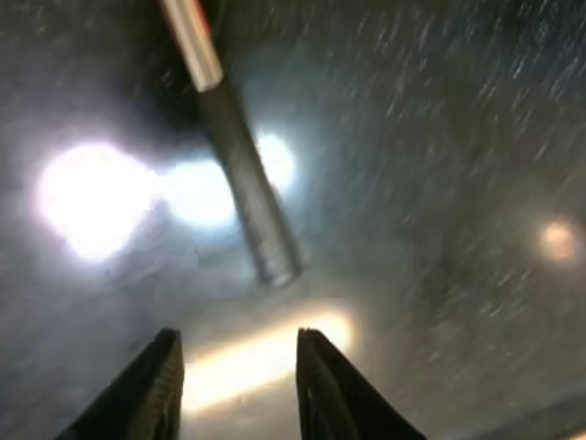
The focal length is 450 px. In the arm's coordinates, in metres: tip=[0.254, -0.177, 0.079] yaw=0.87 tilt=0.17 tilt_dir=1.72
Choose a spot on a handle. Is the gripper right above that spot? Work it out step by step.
Handle: at (241, 172)
Where the gripper would land: (220, 206)
Error right in the picture ≈ 0.007 m
Error up in the picture ≈ 0.013 m
Picture right, in the arm's axes = (cos(yaw), sin(yaw)) = (cos(0.87), sin(0.87)) = (0.645, 0.764)
Picture up, in the arm's axes = (-sin(yaw), cos(yaw)) = (-0.764, 0.645)
Move = error right * picture right + error up * picture up = 0.007 * (0.645, 0.764) + 0.013 * (-0.764, 0.645) = (-0.005, 0.014) m
Goal = tip + move = (0.254, -0.177) + (-0.005, 0.014) = (0.249, -0.163) m
Length of the move = sqrt((-0.005)^2 + 0.014^2) = 0.015 m
Lined up (within 0.02 m)? 0.015 < 0.02, so yes
